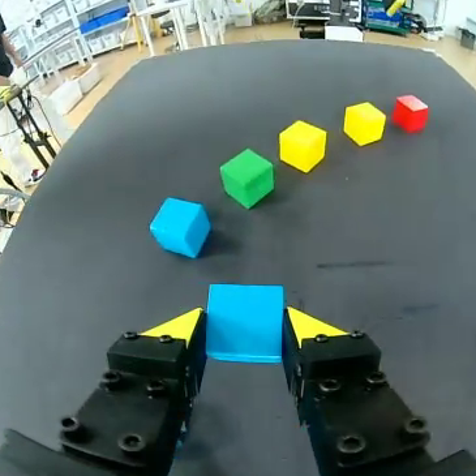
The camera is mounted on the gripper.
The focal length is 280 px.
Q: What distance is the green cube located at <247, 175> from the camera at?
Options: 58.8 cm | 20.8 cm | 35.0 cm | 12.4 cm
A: 20.8 cm
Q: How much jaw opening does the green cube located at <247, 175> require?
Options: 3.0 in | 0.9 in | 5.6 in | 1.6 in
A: 1.6 in
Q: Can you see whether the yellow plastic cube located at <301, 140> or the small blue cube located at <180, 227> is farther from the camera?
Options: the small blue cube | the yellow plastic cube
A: the yellow plastic cube
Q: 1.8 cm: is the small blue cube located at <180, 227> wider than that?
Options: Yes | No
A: Yes
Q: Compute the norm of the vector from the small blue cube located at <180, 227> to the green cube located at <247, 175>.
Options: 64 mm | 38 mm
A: 64 mm
